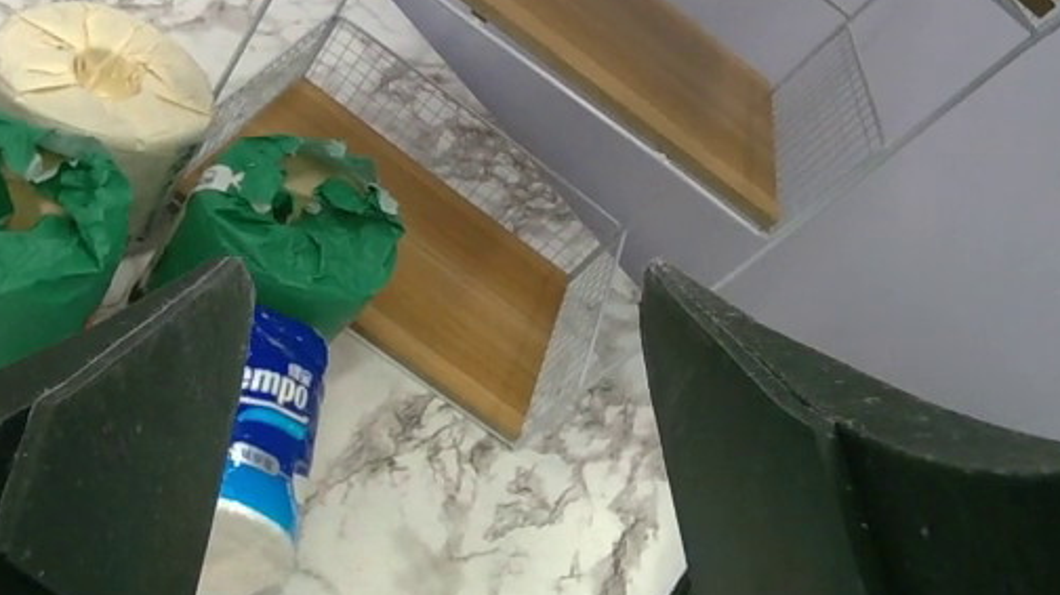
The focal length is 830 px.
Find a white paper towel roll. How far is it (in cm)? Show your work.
Location: (78, 66)
Edges: (15, 17), (180, 161)
Size in pixels = √((180 - 15)² + (161 - 17)²) = 219 px
Physical size ≈ 11.3 cm
Distance = focal length · physical size / size in pixels = 830 · 11.3 / 219 = 42.8 cm
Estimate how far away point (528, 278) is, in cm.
69.4
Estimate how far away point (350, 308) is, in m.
0.44
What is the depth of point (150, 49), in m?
0.47
